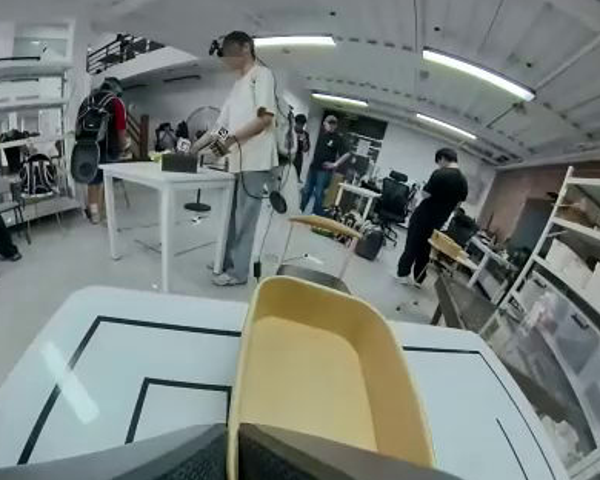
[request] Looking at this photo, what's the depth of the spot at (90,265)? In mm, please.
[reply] 1381 millimetres
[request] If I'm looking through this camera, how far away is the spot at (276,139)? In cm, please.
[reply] 147.3 centimetres
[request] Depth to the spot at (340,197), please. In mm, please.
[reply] 4211 millimetres
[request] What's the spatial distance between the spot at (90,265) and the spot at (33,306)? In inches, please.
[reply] 23.3 inches
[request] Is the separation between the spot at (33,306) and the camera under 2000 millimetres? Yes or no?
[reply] Yes
